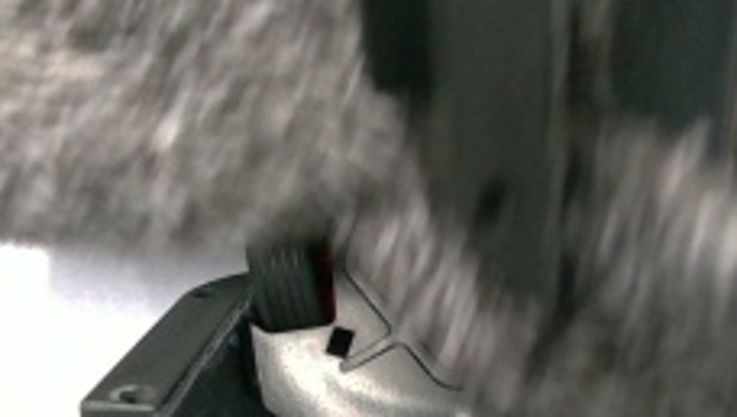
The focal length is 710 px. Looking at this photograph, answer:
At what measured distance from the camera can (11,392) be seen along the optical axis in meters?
0.117

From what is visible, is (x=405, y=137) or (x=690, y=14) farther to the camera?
(x=405, y=137)

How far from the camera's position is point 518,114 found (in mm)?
52

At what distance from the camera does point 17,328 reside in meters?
0.124

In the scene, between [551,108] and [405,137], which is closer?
[551,108]

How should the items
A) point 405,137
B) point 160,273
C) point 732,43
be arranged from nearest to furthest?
point 732,43 < point 405,137 < point 160,273

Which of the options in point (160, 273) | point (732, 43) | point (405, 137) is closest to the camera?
point (732, 43)

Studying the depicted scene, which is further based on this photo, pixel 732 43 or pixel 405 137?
pixel 405 137

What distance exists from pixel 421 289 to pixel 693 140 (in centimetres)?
3.2

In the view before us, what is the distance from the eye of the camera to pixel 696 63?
0.178ft

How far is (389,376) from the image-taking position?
8.1 cm

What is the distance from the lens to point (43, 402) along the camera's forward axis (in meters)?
0.116

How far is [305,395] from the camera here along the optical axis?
0.084 m

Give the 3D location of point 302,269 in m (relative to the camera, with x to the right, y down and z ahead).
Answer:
(-0.007, 0.007, 0.082)

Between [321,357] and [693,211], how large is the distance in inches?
1.82

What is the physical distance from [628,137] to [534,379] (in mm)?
26

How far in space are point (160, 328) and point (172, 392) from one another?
0.046ft

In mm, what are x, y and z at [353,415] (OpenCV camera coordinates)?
(-2, 24, 82)

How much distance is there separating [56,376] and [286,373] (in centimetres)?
5.4

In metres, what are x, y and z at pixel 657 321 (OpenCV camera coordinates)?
(0.026, 0.010, 0.060)

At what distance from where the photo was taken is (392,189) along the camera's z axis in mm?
77

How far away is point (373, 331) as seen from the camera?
0.083 meters
